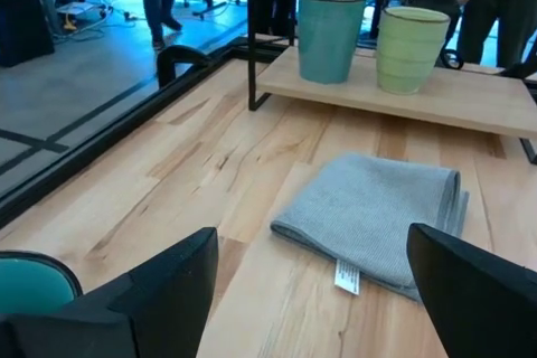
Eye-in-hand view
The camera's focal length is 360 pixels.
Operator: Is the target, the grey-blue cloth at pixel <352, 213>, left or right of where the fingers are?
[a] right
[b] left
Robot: a
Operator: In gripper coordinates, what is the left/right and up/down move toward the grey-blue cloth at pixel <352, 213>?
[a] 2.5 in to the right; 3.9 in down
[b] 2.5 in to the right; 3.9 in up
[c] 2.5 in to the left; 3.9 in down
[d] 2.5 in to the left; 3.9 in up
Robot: a
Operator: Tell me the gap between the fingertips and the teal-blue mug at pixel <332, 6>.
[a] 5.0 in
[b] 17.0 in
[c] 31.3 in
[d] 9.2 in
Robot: b
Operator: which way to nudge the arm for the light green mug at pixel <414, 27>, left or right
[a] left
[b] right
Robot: b
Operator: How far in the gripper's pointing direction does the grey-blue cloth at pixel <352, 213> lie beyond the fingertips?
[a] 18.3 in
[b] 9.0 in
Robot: b
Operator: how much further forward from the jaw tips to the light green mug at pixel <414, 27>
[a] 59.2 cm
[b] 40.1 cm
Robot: b
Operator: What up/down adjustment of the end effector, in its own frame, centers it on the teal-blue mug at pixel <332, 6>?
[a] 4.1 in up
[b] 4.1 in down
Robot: a
